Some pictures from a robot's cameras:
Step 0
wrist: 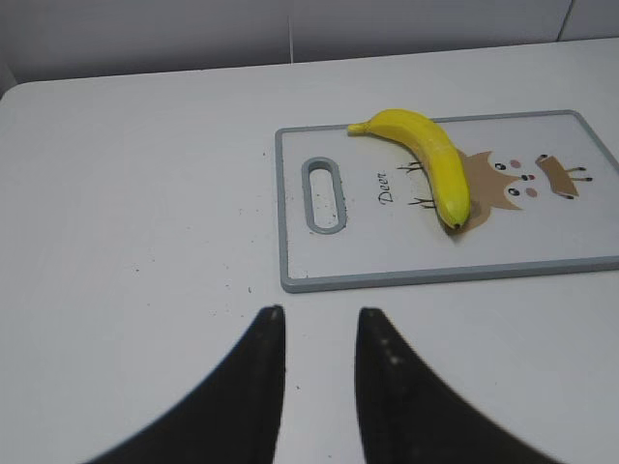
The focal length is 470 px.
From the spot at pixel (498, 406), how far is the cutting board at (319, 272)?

My estimate is 17.2 cm.

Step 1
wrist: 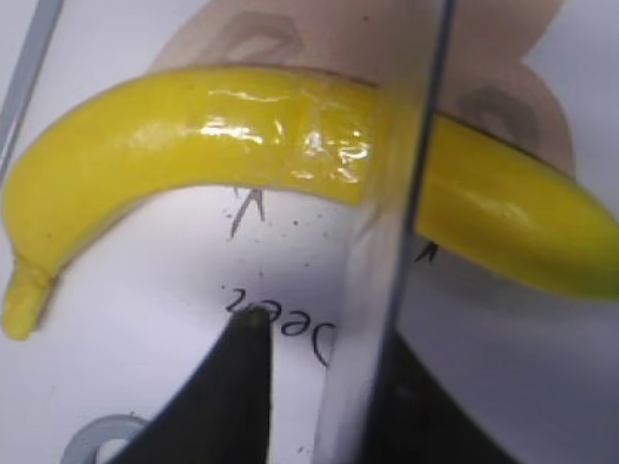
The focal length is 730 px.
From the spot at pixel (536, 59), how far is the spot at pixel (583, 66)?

My estimate is 1.4 cm.

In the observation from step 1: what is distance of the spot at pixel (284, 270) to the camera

22.9 cm or so.

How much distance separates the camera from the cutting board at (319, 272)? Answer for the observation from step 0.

42.1 cm from the camera.

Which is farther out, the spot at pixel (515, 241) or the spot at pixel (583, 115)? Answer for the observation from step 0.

It's the spot at pixel (583, 115).

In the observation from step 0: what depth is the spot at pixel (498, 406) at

Somewhere near 34.6 cm.

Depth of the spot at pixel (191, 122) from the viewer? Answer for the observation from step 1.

19.4 cm, roughly.

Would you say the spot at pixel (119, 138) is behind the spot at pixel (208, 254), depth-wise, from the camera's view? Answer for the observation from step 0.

Yes

